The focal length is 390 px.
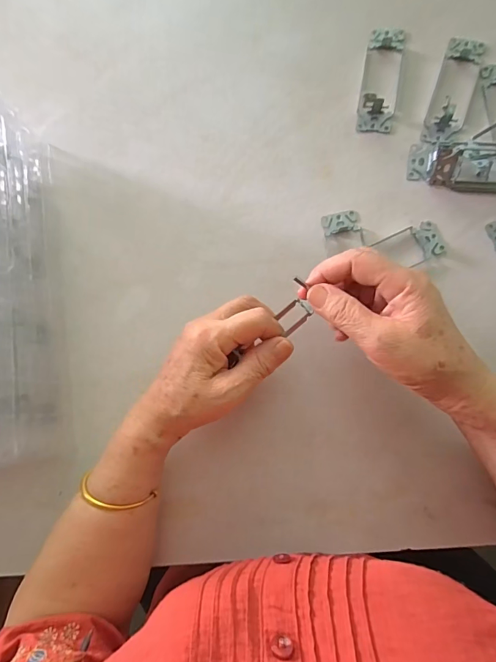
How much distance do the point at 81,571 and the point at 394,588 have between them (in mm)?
238

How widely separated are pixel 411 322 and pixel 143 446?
220 millimetres

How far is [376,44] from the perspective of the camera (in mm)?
405

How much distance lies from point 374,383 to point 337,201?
0.181m

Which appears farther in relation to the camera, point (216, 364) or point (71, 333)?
point (71, 333)

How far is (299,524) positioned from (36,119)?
50.0cm

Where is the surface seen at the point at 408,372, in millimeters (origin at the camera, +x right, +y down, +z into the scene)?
(109, 29, 268)

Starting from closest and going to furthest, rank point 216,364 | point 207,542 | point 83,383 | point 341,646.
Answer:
point 341,646 < point 216,364 < point 207,542 < point 83,383

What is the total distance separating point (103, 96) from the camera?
0.440 meters

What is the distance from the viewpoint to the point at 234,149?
0.414 m

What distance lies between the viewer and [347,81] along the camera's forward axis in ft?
1.336

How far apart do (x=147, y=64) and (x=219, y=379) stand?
367mm

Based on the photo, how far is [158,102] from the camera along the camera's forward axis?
430 millimetres

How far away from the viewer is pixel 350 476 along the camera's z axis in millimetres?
353

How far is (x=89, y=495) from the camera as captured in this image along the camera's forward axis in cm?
31.4

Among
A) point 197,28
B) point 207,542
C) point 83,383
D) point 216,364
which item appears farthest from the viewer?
point 197,28

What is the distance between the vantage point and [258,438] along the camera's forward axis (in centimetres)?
37.3

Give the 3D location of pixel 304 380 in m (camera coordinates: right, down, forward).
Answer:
(0.054, 0.049, 0.373)

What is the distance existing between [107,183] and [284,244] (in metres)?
0.202

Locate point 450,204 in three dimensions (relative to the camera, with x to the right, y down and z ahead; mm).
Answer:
(190, -117, 381)

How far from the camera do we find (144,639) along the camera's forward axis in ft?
0.756

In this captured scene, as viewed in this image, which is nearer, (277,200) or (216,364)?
(216,364)
